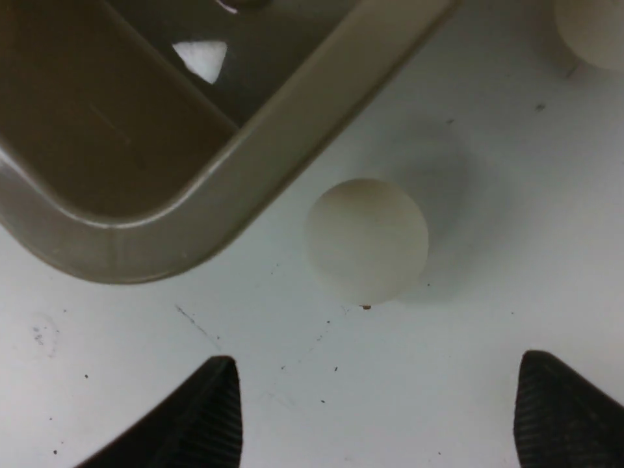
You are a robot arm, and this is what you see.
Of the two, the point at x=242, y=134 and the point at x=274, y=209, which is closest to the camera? The point at x=242, y=134.
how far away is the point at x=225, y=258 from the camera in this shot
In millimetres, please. 216 mm.
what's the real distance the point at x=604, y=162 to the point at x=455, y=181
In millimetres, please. 48 mm.
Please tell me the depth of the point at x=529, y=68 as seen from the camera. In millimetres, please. 191 mm.
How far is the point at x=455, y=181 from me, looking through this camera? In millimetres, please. 197 mm.
